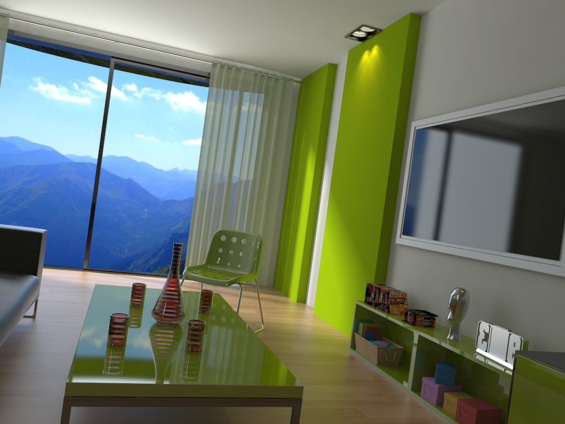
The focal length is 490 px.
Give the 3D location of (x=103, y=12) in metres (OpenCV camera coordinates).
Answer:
(-1.73, -1.93, 4.74)

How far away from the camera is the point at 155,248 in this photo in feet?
38.5

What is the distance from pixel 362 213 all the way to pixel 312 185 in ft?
4.23

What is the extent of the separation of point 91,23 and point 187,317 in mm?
3848

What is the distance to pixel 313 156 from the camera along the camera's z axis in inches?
214

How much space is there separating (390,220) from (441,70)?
1164 mm

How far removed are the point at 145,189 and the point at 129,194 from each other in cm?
38

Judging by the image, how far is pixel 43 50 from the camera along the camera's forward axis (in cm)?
1063

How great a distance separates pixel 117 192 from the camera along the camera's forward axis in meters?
11.4

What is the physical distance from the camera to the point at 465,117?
10.3ft

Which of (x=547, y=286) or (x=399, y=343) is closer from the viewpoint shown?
(x=547, y=286)

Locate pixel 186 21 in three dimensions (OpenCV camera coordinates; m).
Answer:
(-0.92, -1.81, 4.66)

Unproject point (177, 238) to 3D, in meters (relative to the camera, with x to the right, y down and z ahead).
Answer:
(-2.54, 0.65, 11.81)

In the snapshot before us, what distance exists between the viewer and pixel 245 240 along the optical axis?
5.91 m

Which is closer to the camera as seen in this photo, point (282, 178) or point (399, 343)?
point (399, 343)

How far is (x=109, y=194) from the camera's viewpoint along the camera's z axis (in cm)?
1138

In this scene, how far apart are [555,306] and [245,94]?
432cm

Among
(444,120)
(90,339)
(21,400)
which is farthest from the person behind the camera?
(444,120)

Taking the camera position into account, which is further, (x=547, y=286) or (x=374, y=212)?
(x=374, y=212)

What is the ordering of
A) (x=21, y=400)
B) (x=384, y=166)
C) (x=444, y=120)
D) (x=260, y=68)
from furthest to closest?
(x=260, y=68)
(x=384, y=166)
(x=444, y=120)
(x=21, y=400)

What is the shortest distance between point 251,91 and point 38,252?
3.35 m

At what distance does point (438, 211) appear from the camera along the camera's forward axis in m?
3.27

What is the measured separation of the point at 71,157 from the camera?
434 inches
